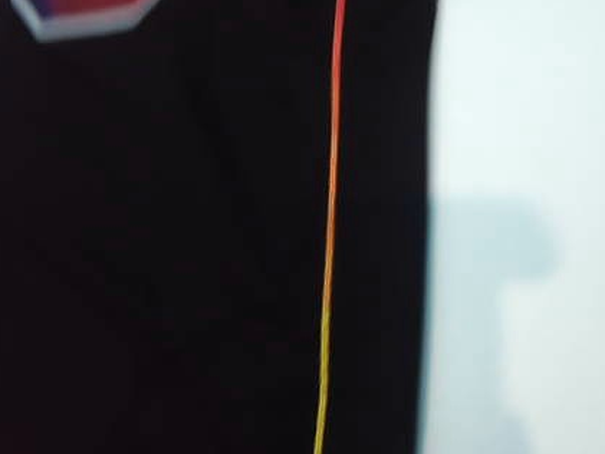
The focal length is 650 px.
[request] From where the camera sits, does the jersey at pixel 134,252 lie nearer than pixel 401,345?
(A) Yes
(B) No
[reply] B
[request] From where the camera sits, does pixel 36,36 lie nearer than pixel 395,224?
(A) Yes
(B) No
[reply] B
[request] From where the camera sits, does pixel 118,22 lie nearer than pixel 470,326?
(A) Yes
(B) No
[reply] B
